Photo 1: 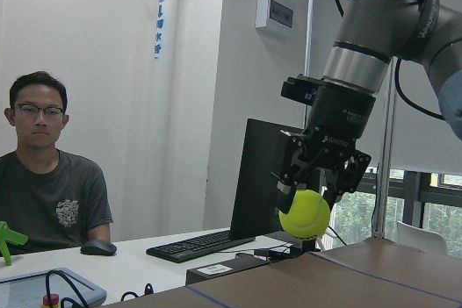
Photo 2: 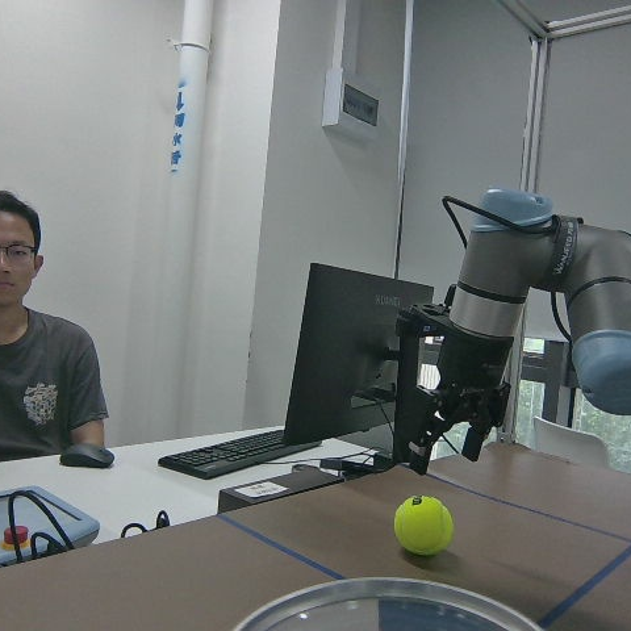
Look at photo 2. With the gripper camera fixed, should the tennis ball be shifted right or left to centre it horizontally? left
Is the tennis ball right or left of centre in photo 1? right
